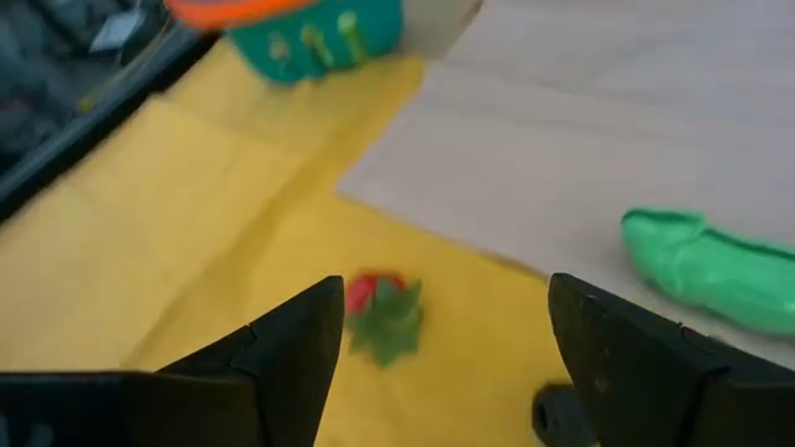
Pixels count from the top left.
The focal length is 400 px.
1. Need to move the gripper toward the red strawberry located at (x=363, y=286) — which way sideways should it go?
left
2. in the picture, is the red strawberry located at (x=363, y=286) down or up relative to the yellow cloth located at (x=449, y=399)?
up
